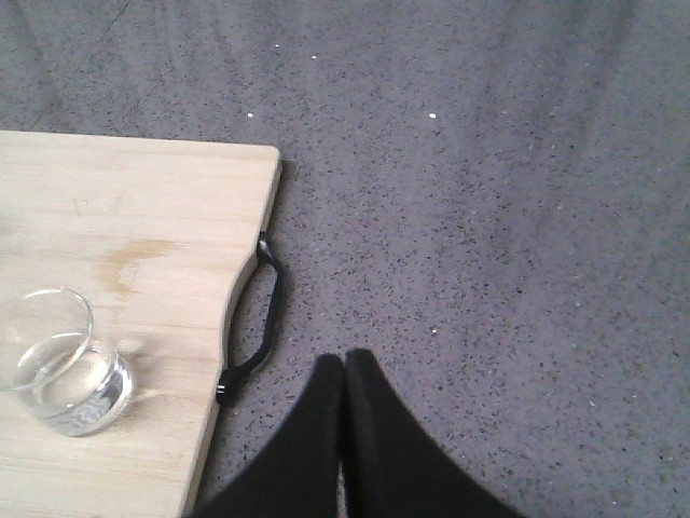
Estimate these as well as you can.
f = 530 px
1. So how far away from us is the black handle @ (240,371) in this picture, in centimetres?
28.0
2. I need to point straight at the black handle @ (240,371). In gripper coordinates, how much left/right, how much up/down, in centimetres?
5.6 to the left, 8.9 down
